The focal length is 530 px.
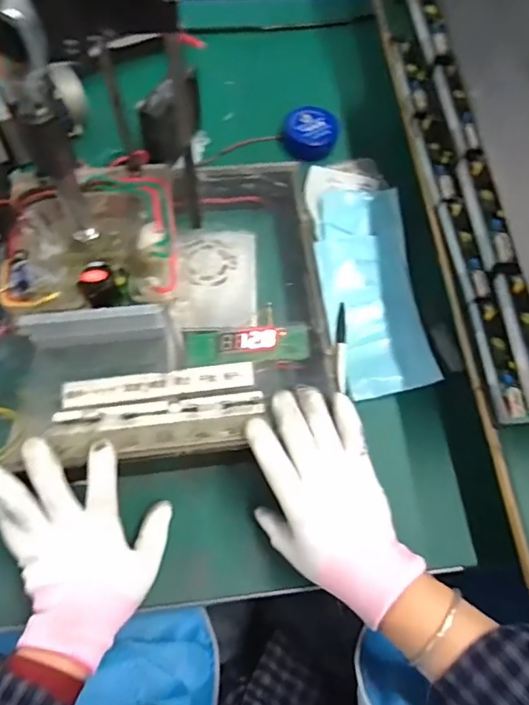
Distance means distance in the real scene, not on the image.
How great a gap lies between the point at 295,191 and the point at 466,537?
1.261 feet

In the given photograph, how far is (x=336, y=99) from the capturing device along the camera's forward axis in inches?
28.06

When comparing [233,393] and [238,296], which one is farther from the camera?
[238,296]

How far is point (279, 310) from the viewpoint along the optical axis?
57.6 centimetres

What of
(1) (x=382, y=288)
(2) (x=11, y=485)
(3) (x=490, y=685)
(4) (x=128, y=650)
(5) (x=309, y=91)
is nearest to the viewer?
(3) (x=490, y=685)

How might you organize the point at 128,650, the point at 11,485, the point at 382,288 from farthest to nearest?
the point at 382,288
the point at 128,650
the point at 11,485

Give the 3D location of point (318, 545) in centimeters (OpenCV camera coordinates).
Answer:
(4.1, 14.7, 40.7)

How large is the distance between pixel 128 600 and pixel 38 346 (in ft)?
0.739

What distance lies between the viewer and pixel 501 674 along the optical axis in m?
0.344

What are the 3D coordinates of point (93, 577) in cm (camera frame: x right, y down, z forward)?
(-13.8, 18.2, 43.8)

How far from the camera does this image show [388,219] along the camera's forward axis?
60.3 centimetres

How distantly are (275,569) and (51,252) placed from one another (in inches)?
12.80

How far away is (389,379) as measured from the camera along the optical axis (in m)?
0.535

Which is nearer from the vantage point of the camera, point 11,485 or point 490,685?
point 490,685

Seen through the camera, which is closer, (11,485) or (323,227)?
(11,485)

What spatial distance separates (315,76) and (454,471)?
554mm

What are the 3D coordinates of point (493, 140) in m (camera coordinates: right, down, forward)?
(0.183, -0.170, 0.416)

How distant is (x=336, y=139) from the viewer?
656mm

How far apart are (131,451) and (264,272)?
0.243 meters

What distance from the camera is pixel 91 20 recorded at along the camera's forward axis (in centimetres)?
32.0

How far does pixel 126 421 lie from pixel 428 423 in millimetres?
293

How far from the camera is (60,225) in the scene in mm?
448

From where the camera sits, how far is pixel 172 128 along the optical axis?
22.76 inches
